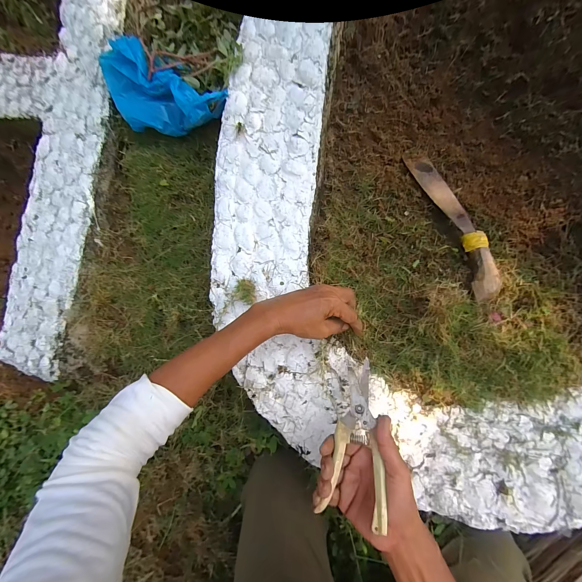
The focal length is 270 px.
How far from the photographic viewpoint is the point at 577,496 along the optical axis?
32.2cm

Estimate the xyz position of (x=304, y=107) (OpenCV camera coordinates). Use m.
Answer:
(0.021, -0.290, 0.422)

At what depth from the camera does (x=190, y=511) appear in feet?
1.921

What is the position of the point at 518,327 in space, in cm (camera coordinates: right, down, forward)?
(32.2, 5.2, 37.8)

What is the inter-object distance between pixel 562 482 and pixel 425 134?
60.6cm

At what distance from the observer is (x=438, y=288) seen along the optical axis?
39.0 cm

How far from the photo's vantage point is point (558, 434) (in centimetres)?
33.4

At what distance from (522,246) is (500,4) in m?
0.470

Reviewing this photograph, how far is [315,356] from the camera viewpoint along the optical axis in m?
0.405

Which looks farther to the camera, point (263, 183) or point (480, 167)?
point (480, 167)

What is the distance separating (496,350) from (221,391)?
1.669ft

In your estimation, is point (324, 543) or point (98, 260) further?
point (98, 260)

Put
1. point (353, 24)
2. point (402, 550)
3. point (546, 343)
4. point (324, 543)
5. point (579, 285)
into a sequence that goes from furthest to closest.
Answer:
1. point (353, 24)
2. point (324, 543)
3. point (579, 285)
4. point (546, 343)
5. point (402, 550)

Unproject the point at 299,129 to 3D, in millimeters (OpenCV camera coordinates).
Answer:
(14, -255, 423)

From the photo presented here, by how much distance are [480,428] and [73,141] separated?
871 mm

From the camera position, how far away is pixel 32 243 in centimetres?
56.0

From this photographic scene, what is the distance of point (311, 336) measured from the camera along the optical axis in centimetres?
33.4

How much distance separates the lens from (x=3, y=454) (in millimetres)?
693

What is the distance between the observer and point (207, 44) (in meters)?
0.590

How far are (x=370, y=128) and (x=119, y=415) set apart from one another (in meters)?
0.634

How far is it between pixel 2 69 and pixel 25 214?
1.175ft

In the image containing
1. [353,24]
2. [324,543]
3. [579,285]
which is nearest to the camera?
[579,285]

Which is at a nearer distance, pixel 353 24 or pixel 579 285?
pixel 579 285
